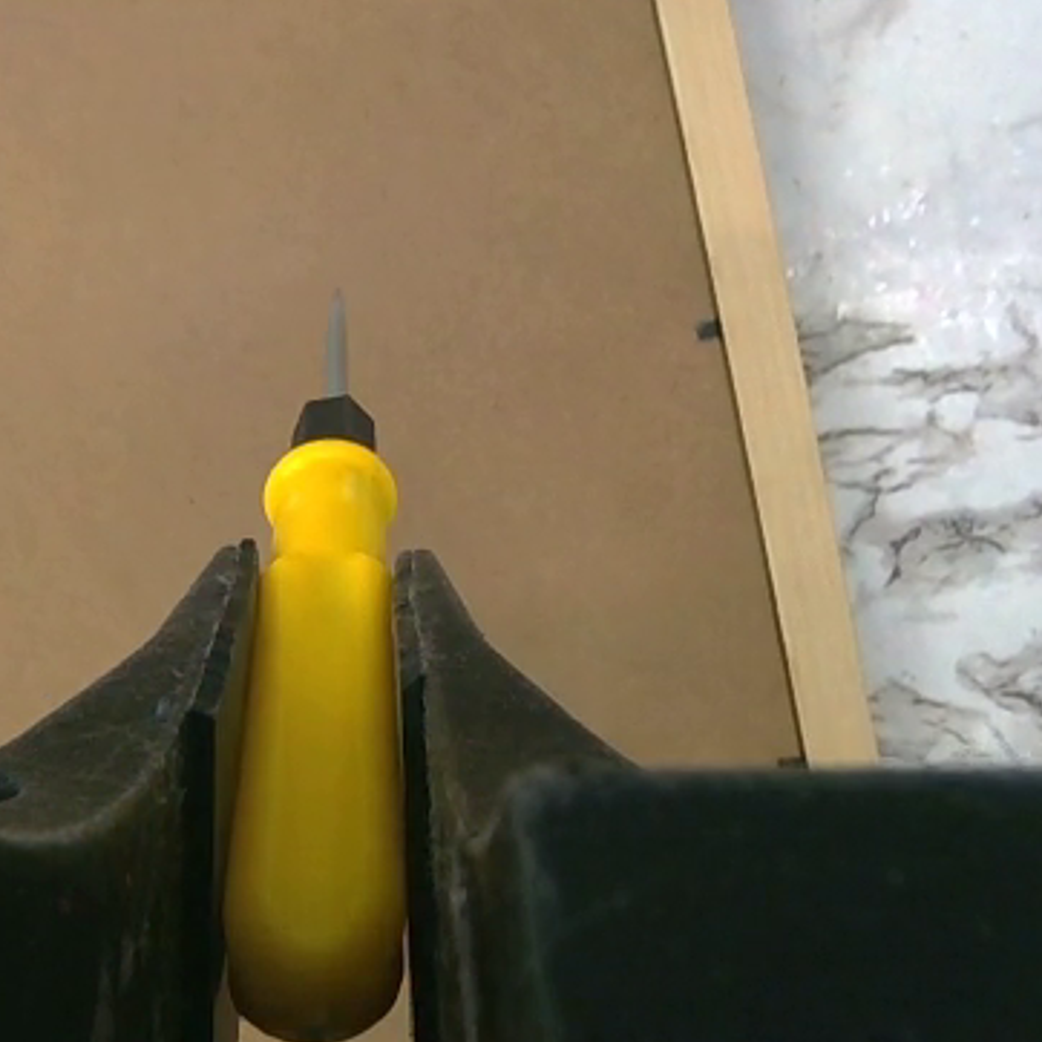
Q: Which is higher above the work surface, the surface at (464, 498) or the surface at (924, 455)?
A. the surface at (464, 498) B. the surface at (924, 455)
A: A. the surface at (464, 498)
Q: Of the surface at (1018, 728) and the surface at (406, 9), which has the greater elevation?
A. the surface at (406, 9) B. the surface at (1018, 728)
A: A. the surface at (406, 9)
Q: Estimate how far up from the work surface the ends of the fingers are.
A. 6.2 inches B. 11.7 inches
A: A. 6.2 inches
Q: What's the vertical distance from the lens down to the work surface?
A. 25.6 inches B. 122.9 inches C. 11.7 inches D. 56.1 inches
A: C. 11.7 inches
